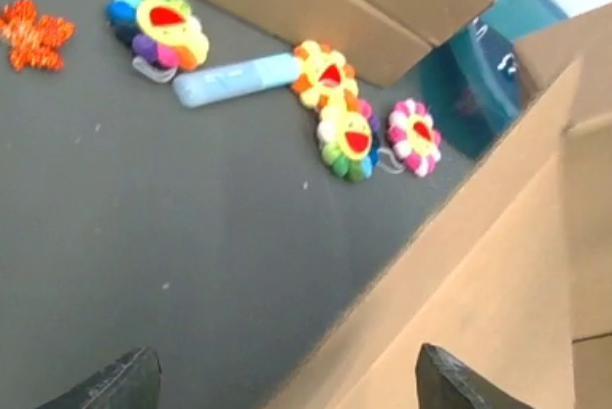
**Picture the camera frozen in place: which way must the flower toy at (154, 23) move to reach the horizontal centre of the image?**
Right.

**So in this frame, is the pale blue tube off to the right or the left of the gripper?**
Left.

